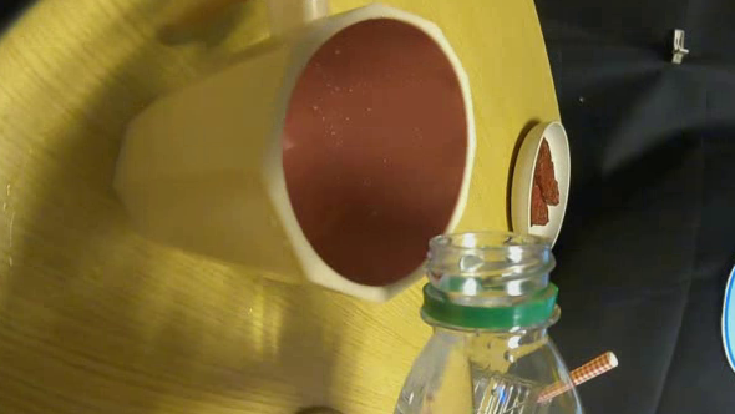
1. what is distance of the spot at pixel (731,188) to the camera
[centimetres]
54.7
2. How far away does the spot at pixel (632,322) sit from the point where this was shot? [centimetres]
51.1
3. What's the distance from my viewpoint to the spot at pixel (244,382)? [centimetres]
20.1
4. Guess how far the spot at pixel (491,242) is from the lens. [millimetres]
90
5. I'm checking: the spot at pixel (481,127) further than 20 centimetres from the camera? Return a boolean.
true
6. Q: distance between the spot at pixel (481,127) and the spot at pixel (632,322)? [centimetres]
41.9
